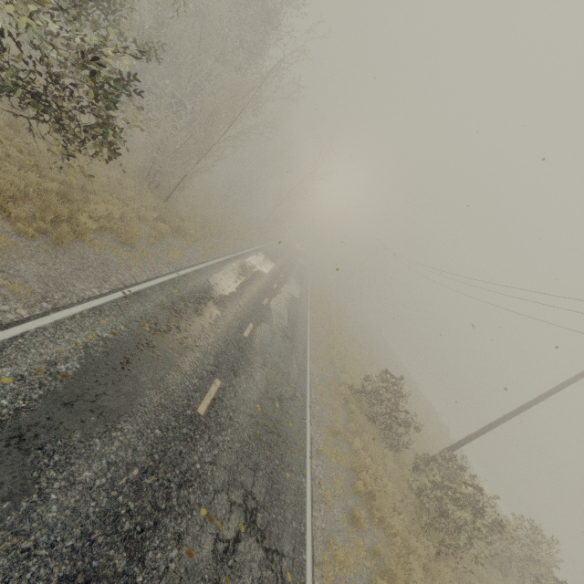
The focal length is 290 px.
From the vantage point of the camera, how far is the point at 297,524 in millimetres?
6570

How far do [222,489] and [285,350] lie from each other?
8.13 m

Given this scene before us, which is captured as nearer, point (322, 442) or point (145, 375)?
point (145, 375)

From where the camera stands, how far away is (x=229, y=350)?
9.87m

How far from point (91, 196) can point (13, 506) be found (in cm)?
1061

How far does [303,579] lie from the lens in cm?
566

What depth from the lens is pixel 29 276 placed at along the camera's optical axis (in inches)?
257

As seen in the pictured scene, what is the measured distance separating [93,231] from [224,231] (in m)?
13.3

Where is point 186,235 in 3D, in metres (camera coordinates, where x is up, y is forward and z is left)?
(3.03, 15.78, 5.70)

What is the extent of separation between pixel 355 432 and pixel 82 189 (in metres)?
15.3

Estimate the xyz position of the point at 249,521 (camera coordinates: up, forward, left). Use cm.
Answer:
(-445, 566, 82)

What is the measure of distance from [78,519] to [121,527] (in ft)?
1.90

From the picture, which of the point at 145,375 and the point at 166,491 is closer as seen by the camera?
the point at 166,491

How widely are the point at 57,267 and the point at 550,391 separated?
19.0m

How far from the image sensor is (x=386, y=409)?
50.4 ft

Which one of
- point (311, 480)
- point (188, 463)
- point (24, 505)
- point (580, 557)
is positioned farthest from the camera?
point (580, 557)

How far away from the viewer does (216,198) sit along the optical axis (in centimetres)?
3419

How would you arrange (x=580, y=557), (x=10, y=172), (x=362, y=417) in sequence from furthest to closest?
(x=580, y=557), (x=362, y=417), (x=10, y=172)

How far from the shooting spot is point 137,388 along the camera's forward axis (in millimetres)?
6039

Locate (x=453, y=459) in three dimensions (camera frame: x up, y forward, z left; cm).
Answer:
(-726, 1266, -702)

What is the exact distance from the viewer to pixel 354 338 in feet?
101

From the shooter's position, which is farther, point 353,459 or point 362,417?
point 362,417
